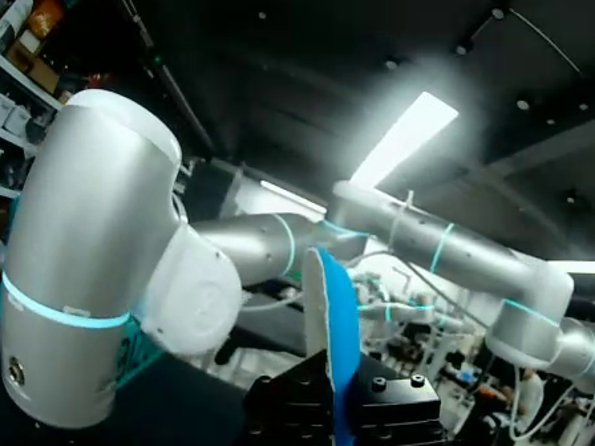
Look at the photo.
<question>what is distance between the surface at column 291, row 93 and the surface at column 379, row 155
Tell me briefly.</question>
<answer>Straight line: 1.48 meters.</answer>
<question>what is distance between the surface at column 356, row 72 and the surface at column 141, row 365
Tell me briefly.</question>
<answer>Straight line: 2.74 meters.</answer>
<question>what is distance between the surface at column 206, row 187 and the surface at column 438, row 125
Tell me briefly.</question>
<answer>Straight line: 1.63 meters.</answer>
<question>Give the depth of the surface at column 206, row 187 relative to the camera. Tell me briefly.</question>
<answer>Its depth is about 1.87 meters.</answer>
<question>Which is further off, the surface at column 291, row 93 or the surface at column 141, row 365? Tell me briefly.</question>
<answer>That's the surface at column 291, row 93.</answer>
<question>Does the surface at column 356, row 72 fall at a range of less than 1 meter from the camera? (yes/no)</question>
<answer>No</answer>
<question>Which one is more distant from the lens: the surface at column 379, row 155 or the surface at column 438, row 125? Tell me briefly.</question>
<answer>The surface at column 379, row 155 is more distant.</answer>
